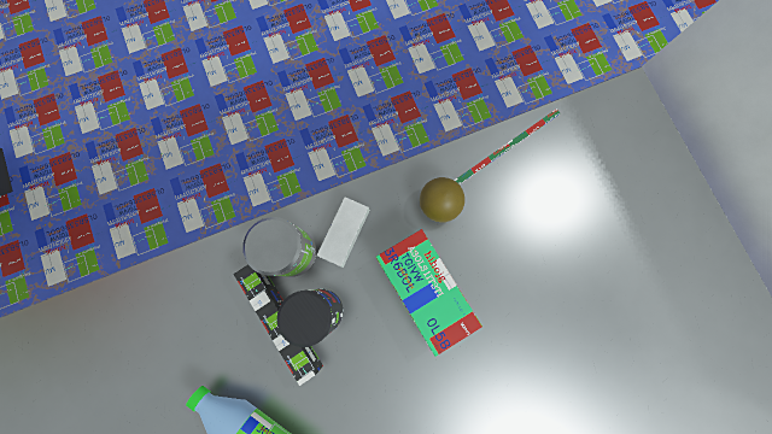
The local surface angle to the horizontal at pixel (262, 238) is 0 degrees.
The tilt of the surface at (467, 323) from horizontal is 0 degrees.
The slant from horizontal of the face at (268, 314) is 0 degrees.
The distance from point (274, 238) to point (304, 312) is 4.0 inches.
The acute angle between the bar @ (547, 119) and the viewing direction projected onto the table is 57 degrees.
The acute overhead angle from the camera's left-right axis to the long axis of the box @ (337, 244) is 66 degrees.
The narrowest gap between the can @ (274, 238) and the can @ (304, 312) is 1.2 inches.
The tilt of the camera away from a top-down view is 10 degrees.
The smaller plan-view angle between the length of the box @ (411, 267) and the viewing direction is 29 degrees.
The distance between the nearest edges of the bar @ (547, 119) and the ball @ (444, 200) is 0.6 inches.
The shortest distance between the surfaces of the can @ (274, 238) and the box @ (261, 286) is 0.5 inches.
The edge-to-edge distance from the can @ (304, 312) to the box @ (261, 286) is 0.2 inches.
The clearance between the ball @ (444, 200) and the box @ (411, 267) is 1.0 inches.
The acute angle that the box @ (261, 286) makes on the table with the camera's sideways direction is 56 degrees.
